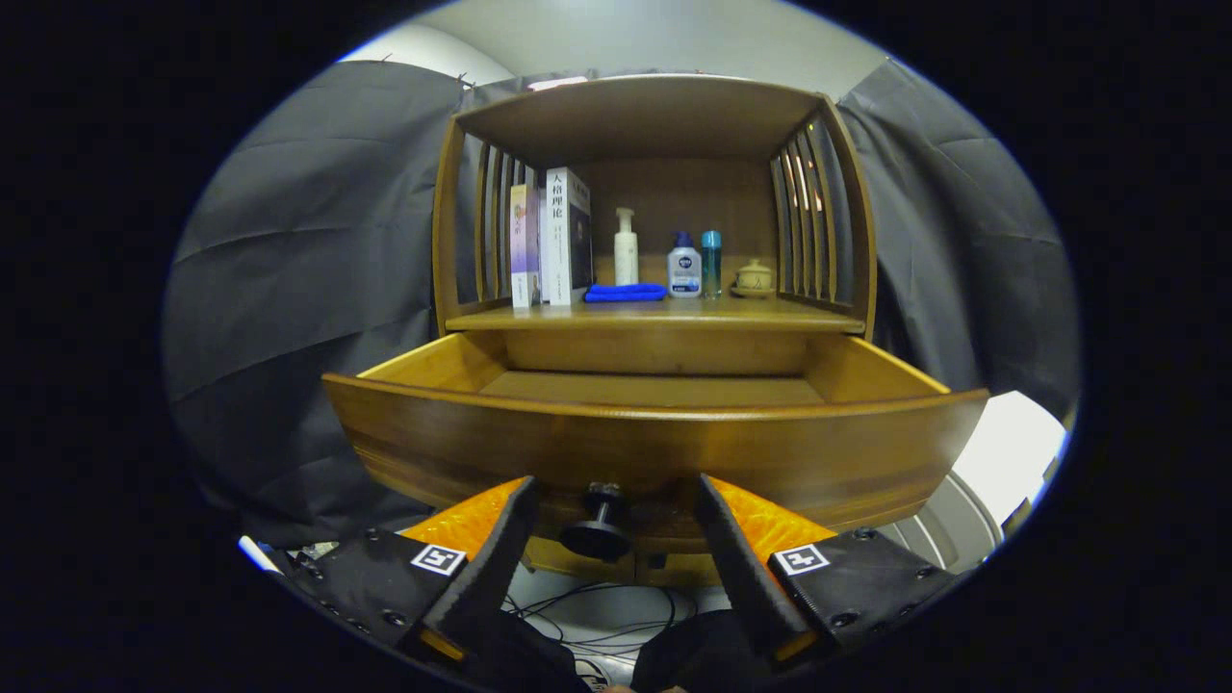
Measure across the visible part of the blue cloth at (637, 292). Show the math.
Physical size: about 13.0 cm
Edge pixels: (586, 294), (666, 292)
Apparent size = sqrt((666 - 586)^2 + (294 - 292)^2) = 80 px
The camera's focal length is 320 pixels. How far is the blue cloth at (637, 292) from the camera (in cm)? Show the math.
Distance = focal length * physical size / apparent size = 320 * 13.0 / 80 = 52.0 cm
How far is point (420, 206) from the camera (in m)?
0.75
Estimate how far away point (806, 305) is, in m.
0.43
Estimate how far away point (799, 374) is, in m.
0.43
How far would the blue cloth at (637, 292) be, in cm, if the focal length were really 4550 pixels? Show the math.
Distance = focal length * physical size / apparent size = 4550 * 13.0 / 80 = 739.4 cm
